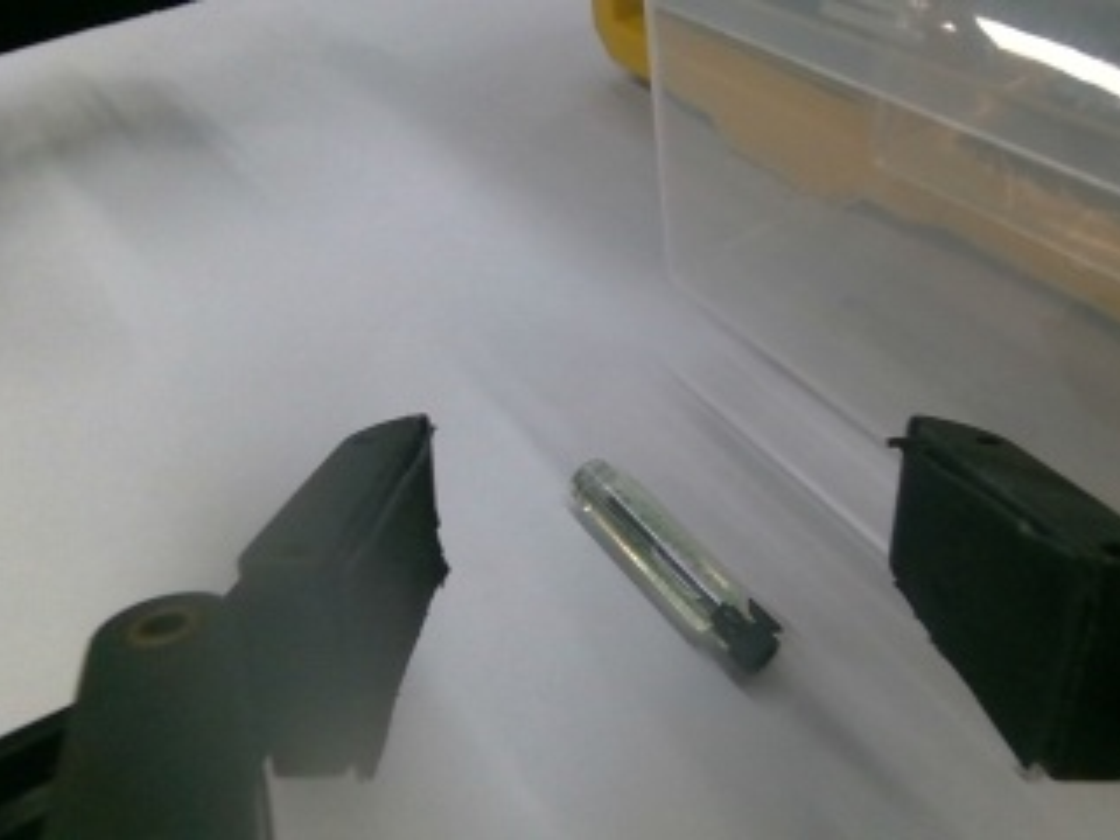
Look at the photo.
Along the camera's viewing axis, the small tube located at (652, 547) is 6 in out.
